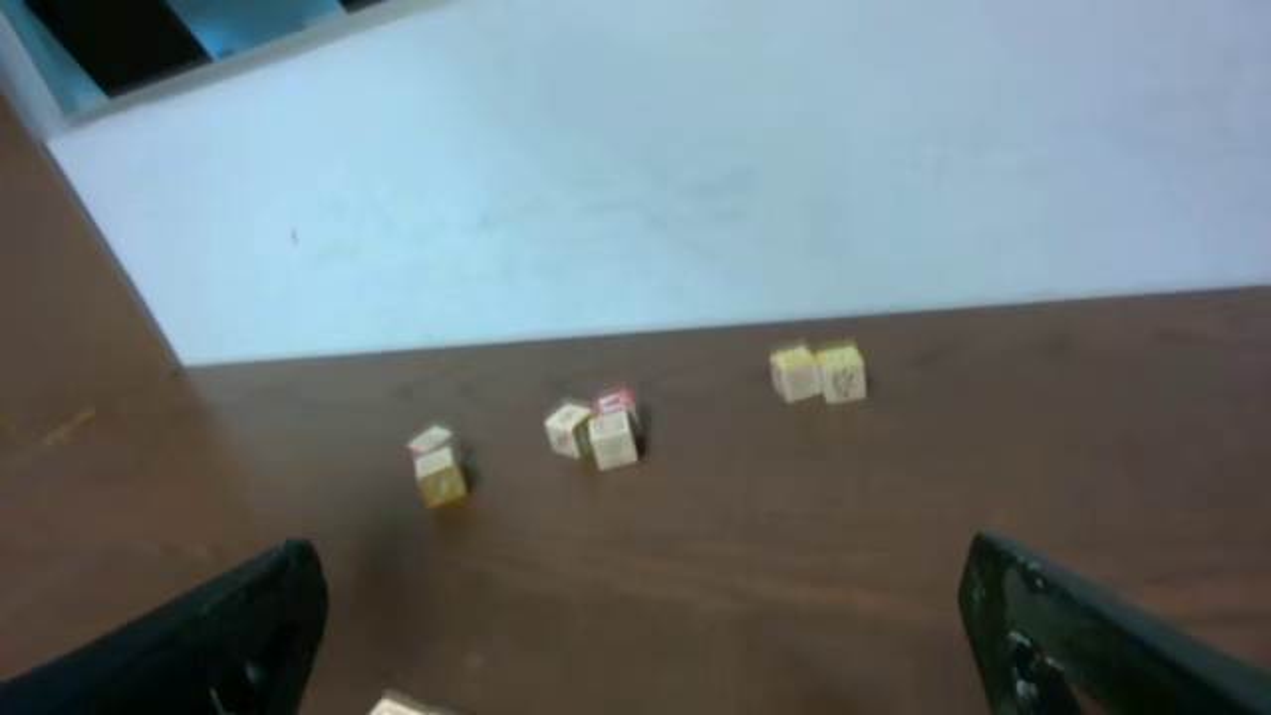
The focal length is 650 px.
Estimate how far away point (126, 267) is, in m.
0.925
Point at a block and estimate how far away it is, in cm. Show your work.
Pixel: (797, 370)
Endpoints: (789, 347), (802, 398)
Size in pixels = √((802 − 789)² + (398 − 347)²) = 53 px
True size ≈ 4.0 cm
Depth = focal length × true size ÷ size in pixels = 650 × 4.0 ÷ 53 = 49.1 cm
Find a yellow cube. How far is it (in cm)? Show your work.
Pixel: (841, 360)
Endpoints: (838, 348), (847, 399)
Size in pixels = √((847 − 838)² + (399 − 348)²) = 52 px
True size ≈ 3.9 cm
Depth = focal length × true size ÷ size in pixels = 650 × 3.9 ÷ 52 = 48.8 cm
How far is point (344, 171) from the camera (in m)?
0.717
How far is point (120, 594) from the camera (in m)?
0.492
